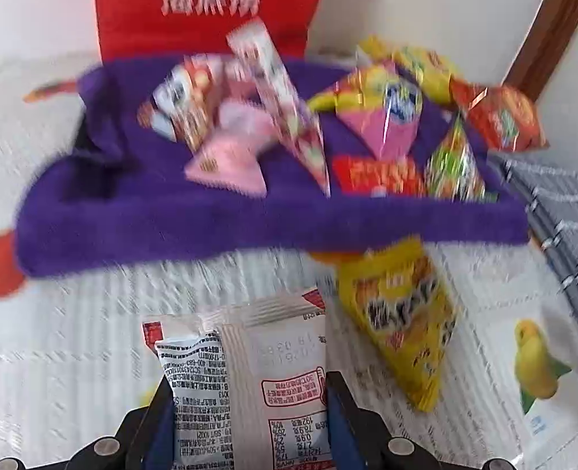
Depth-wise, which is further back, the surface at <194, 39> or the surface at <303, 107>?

surface at <194, 39>

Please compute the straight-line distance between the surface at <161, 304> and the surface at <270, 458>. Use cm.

10.3

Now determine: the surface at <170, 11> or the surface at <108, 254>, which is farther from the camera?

surface at <170, 11>

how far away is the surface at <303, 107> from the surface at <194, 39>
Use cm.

19.2

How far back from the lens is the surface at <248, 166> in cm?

22.6

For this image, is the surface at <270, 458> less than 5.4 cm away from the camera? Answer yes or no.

no

